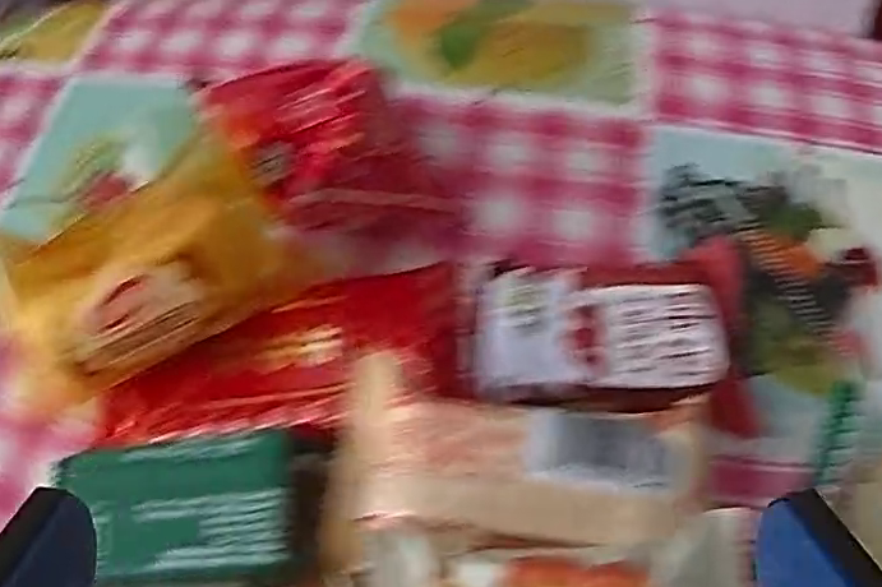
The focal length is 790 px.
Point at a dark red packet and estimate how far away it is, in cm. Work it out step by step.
Location: (603, 340)
Edge pixels: (464, 361), (738, 343)
Span in pixels = sqrt((738 - 464)^2 + (361 - 343)^2) = 275 px
Actual span: about 7.9 cm
Depth = focal length * actual span / span in pixels = 790 * 7.9 / 275 = 22.7 cm
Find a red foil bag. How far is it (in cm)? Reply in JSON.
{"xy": [322, 135], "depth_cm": 23.0}
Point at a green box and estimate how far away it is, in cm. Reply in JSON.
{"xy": [194, 518], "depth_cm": 19.0}
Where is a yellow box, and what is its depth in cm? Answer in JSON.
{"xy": [130, 276], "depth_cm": 20.6}
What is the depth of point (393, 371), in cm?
20.7
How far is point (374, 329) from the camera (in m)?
0.238
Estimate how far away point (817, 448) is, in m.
0.204
